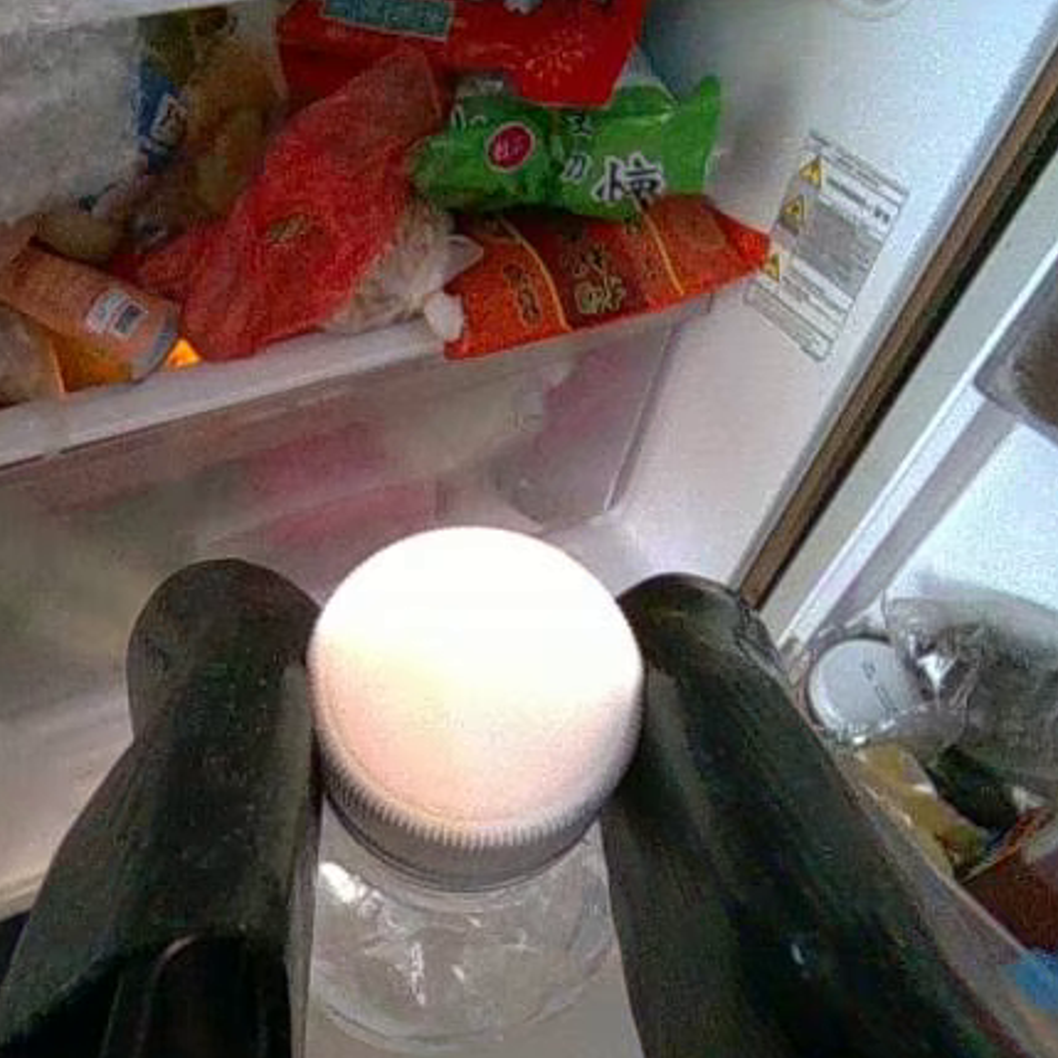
1. Planning a pinch grasp on the bottle at x=464, y=795: how wide is it? Roughly is fine. Tell me briefly.
The bottle at x=464, y=795 measures 1 inch across.
2. Report the depth value at the bottle at x=464, y=795. Roughly is fine. Tell me briefly.
The z-distance from the camera to the bottle at x=464, y=795 is 3 inches.
